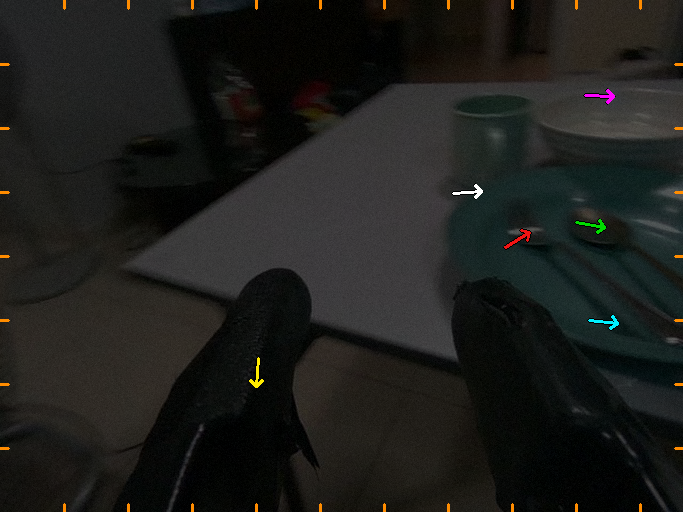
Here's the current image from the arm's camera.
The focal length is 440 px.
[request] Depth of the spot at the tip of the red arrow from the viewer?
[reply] roughly 35.4 cm
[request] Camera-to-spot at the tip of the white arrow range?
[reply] roughly 39.1 cm
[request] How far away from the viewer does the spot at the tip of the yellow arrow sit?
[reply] roughly 6.3 cm
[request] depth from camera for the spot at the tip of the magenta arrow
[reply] roughly 45.7 cm
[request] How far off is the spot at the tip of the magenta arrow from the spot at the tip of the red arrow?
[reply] roughly 22.7 cm
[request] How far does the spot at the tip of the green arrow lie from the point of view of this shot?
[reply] roughly 33.7 cm
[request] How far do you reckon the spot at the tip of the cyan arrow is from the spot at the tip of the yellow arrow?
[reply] roughly 28.5 cm
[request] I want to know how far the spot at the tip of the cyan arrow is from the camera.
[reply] roughly 27.6 cm
